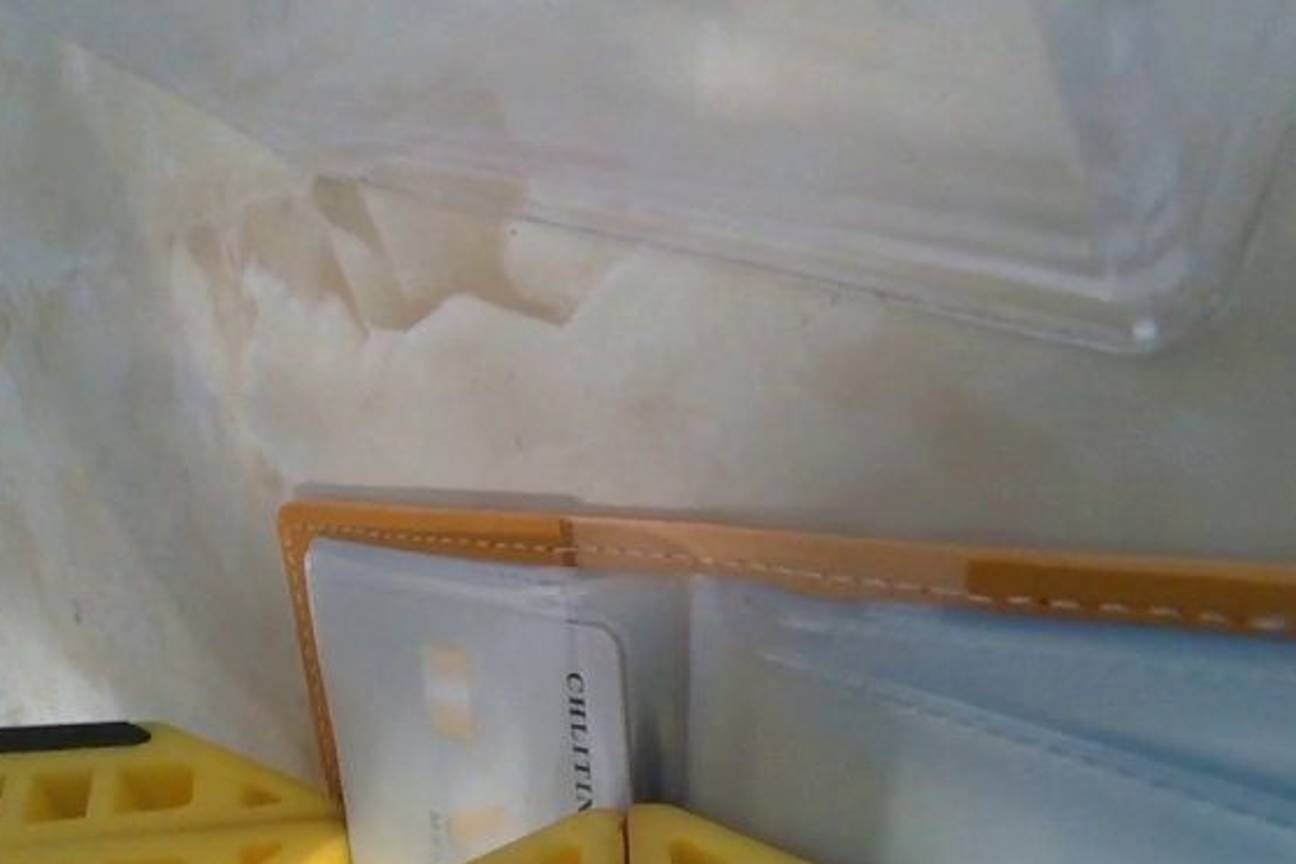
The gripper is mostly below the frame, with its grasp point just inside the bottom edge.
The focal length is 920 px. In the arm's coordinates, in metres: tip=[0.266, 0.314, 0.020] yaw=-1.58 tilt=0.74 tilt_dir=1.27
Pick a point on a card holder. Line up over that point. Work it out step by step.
Card holder: at (1062, 790)
Going straight down, the gripper lands at: (669, 823)
Error right in the picture ≈ 0.038 m
Error up in the picture ≈ 0.018 m
Picture right, in the arm's axes = (cos(yaw), sin(yaw)) = (cos(-1.58), sin(-1.58)) = (-0.009, -1.000)
Picture up, in the arm's axes = (-sin(yaw), cos(yaw)) = (1.000, -0.009)
Move = error right · picture right + error up · picture up = 0.038 · (-0.009, -1.000) + 0.018 · (1.000, -0.009) = (0.018, -0.038) m
Goal = tip + move = (0.266, 0.314) + (0.018, -0.038) = (0.284, 0.276) m
Length of the move = √(0.018² + (-0.038)²) = 0.042 m
Lined up before the move (within 0.02 m)? 0.042 ≥ 0.02, so no
